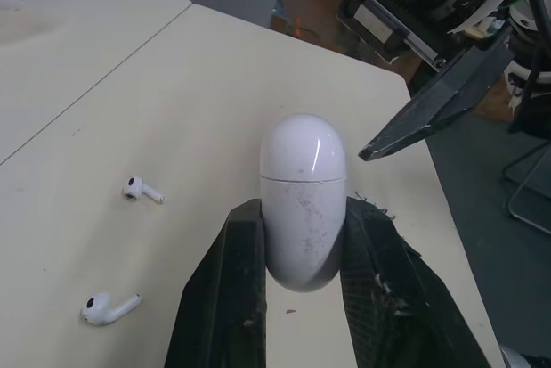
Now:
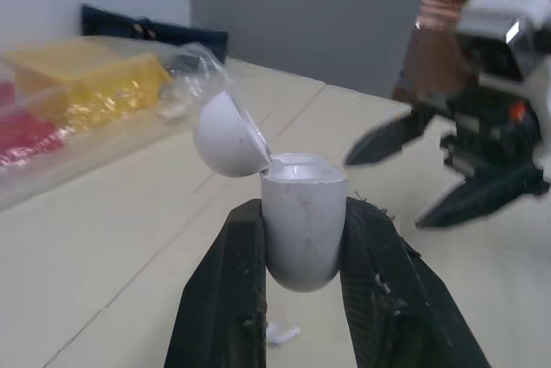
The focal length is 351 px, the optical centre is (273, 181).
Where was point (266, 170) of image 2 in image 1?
moved
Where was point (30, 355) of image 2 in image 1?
out of view
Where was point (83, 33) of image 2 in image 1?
out of view
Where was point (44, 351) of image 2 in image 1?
out of view
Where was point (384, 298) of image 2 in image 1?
on the gripper
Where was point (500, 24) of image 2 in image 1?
out of view
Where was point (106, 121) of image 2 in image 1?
out of view
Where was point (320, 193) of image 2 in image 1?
moved
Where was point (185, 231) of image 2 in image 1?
out of view
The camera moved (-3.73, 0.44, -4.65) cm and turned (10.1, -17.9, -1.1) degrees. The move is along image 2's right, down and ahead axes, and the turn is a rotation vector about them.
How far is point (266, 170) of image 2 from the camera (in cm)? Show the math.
Match in image 1: it moved, so can't triangulate
Depth ≈ 8.4 cm
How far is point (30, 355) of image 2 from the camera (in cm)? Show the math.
Match in image 1: out of view, so can't triangulate
Depth ≈ 21.3 cm
